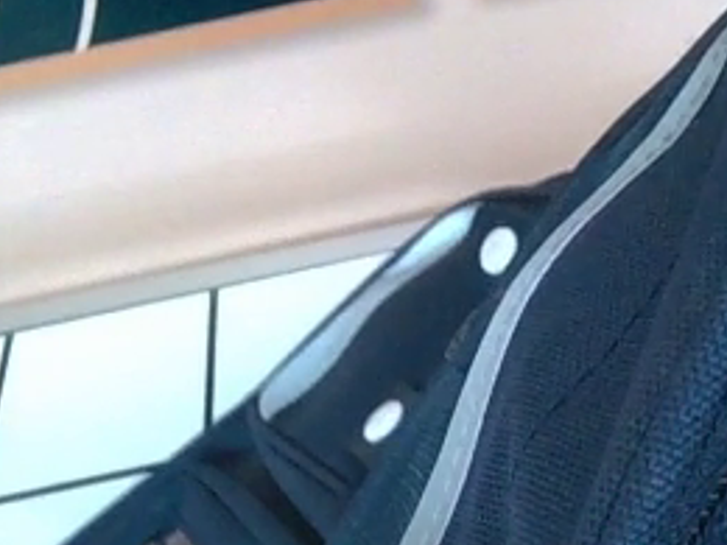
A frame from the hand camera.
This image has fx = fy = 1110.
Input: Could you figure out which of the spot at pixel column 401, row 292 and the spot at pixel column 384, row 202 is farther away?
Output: The spot at pixel column 384, row 202
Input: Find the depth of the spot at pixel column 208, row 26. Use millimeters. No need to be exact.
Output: 494 millimeters
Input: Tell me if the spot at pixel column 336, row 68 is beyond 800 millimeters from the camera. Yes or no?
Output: No
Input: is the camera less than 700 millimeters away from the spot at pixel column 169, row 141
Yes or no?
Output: Yes
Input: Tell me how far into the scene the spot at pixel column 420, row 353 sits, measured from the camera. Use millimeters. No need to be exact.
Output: 384 millimeters
